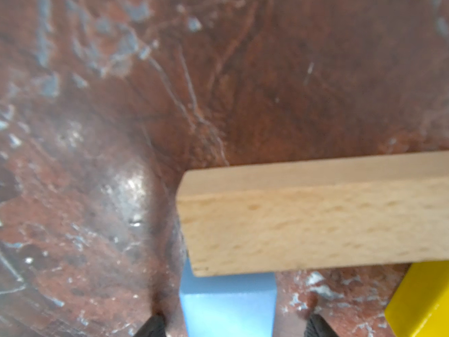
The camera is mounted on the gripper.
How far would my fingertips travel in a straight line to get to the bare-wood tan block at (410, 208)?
About 7.6cm
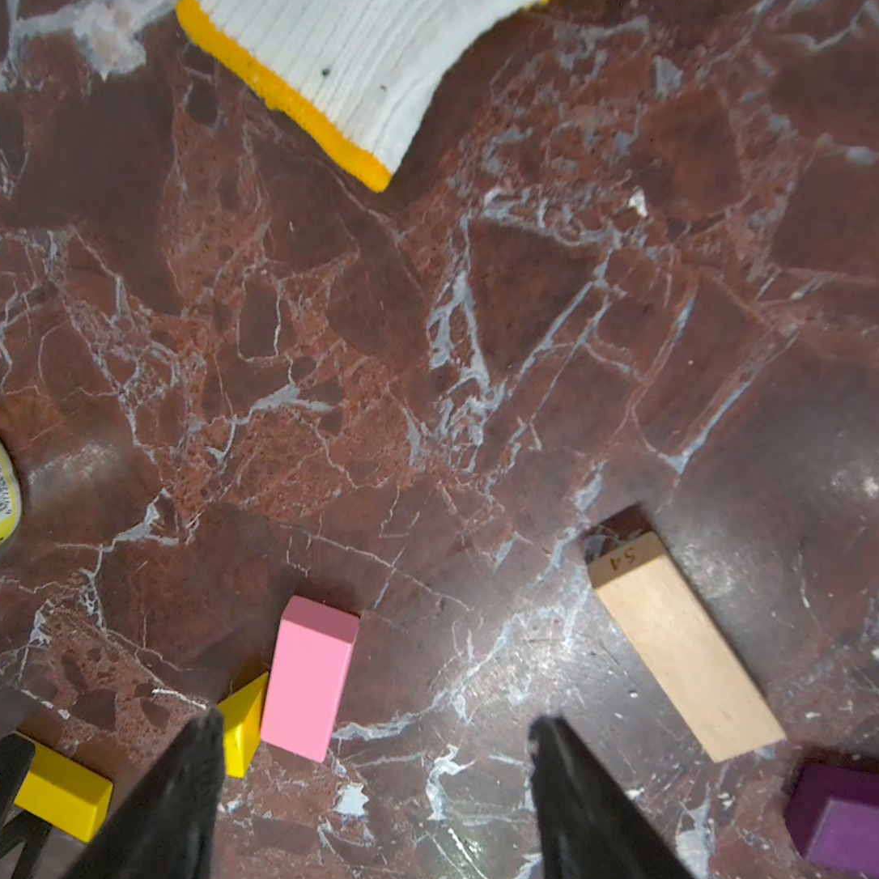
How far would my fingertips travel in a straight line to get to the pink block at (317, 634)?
About 11.5cm
